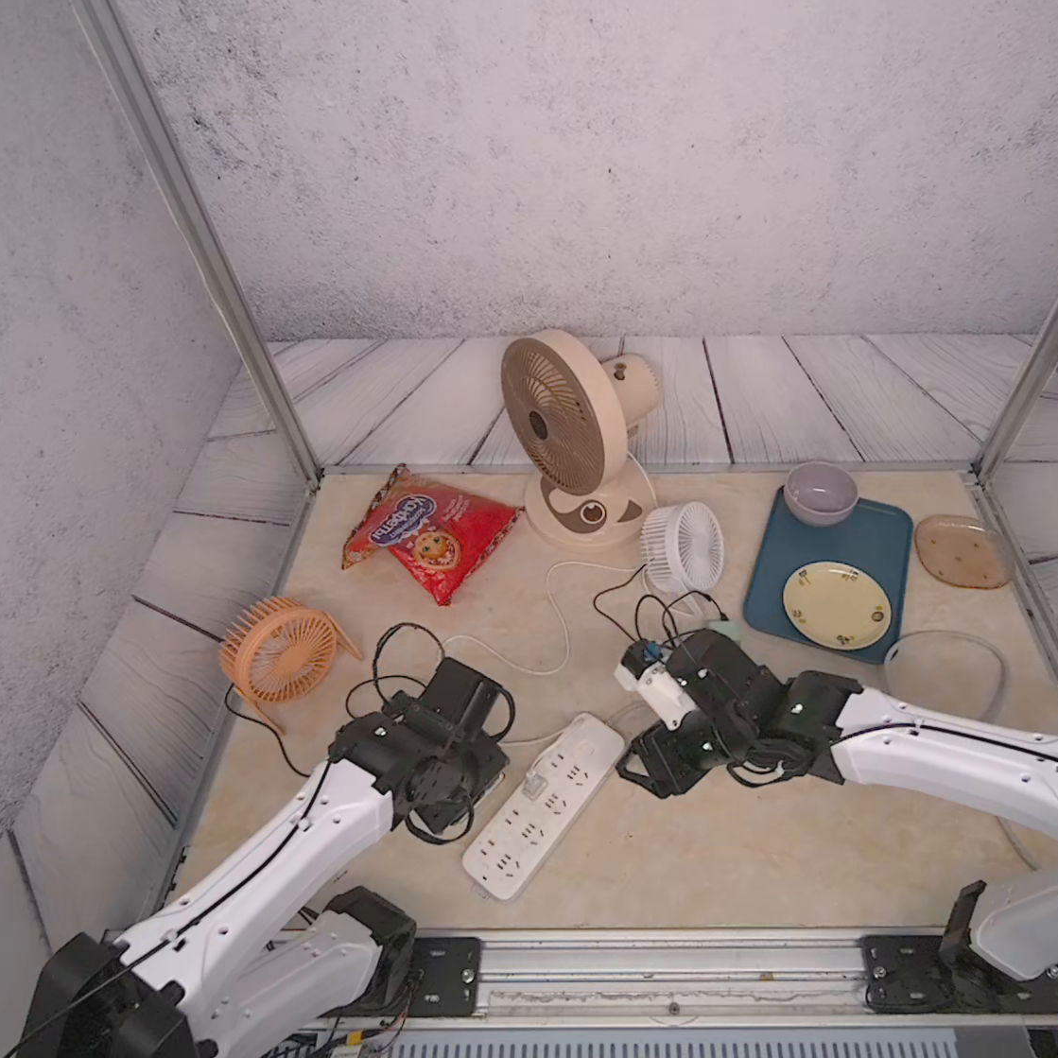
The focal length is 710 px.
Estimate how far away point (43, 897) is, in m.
0.684
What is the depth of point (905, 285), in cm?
101.4
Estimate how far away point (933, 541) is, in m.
1.135
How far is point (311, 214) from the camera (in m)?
0.936
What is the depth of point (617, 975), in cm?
75.9
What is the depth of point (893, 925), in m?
0.777
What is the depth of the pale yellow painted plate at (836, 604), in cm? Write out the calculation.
Edge pixels: (782, 604), (890, 604)
Real size ≈ 15.6 cm
Apparent size = 890 − 782 = 108 px
Depth = focal length × real size ÷ apparent size = 710 × 15.6 ÷ 108 = 102.6 cm
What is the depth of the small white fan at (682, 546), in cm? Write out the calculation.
Edge pixels: (643, 520), (722, 573)
Real size ≈ 14.1 cm
Apparent size = √((722 − 643)² + (573 − 520)²) = 95 px
Depth = focal length × real size ÷ apparent size = 710 × 14.1 ÷ 95 = 105.4 cm
